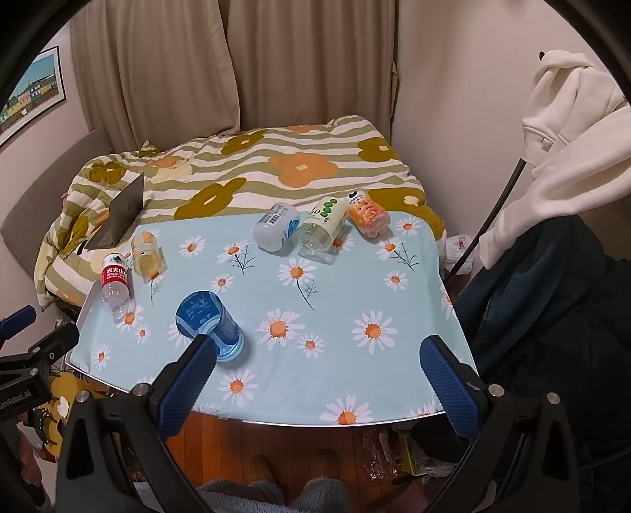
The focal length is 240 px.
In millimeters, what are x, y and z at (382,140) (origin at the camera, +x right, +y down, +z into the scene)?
(341, -656, 1081)

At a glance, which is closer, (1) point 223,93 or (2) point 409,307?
(2) point 409,307

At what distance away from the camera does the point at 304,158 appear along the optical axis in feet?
3.329

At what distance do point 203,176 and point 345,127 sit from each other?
0.831m

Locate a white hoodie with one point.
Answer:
(568, 158)

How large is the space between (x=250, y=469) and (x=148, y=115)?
2.195 m

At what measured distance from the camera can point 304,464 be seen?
2.458 ft

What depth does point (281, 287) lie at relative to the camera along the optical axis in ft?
1.264

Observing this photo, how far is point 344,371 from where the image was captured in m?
0.298

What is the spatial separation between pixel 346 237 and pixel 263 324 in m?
0.223

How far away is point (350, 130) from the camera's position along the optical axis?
3.927 ft

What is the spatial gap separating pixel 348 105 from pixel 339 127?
1.044 feet

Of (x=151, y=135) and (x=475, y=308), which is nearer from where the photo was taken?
(x=475, y=308)

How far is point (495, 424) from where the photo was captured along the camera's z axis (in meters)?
0.047

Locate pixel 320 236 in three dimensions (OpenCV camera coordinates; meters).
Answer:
(0.007, -0.052, 0.388)

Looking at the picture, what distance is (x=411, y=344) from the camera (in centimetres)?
31.7

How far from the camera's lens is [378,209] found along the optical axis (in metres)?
0.413

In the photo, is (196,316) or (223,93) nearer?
(196,316)
